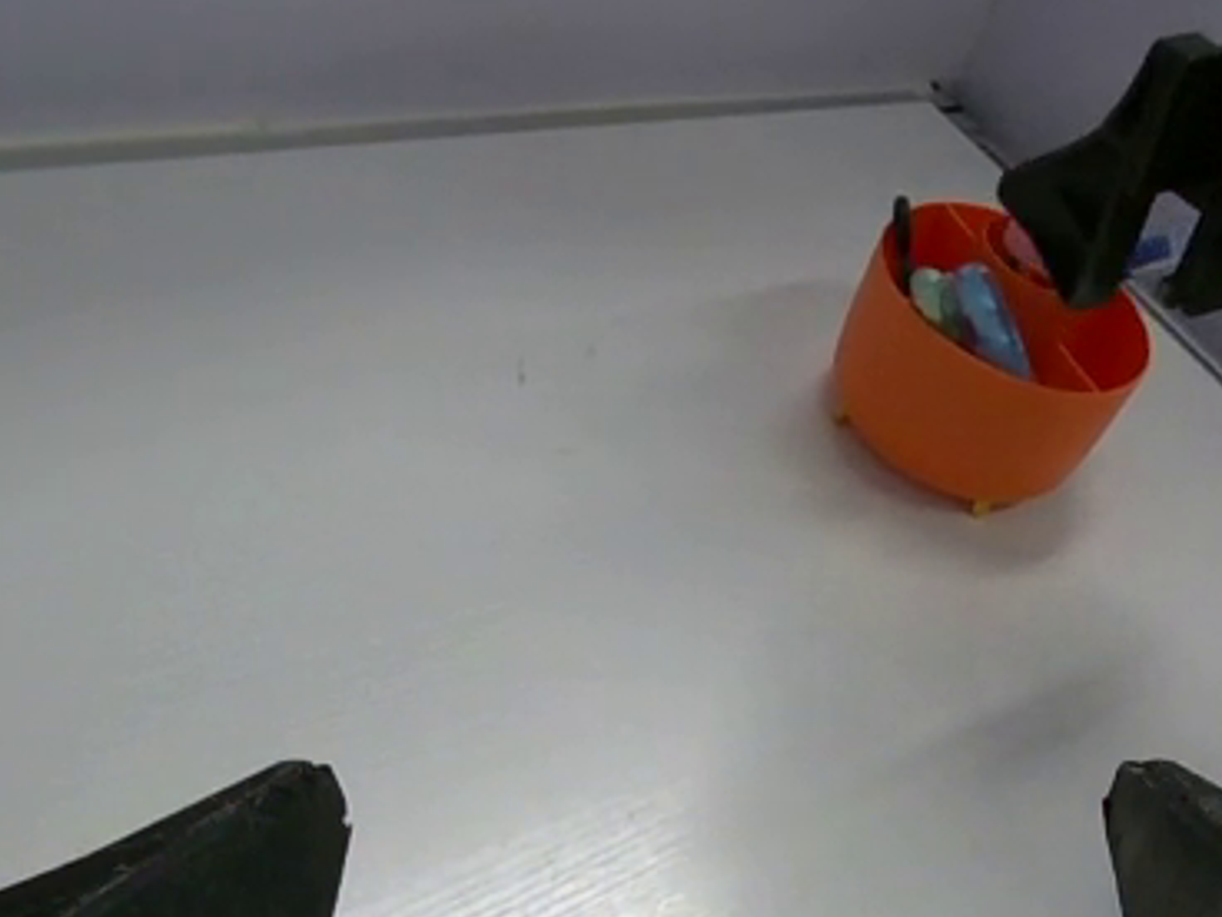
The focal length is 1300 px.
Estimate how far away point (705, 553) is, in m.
0.593
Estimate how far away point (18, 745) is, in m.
0.430
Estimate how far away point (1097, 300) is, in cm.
48.1
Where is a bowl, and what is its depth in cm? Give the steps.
Position in the image: (984, 403)
Opposite edges: (861, 281), (1096, 443)
Apparent size = √((1096 - 861)² + (443 - 281)²) = 285 px
Physical size ≈ 13.9 cm
Distance from the camera = focal length × physical size / apparent size = 1300 × 13.9 / 285 = 63.4 cm
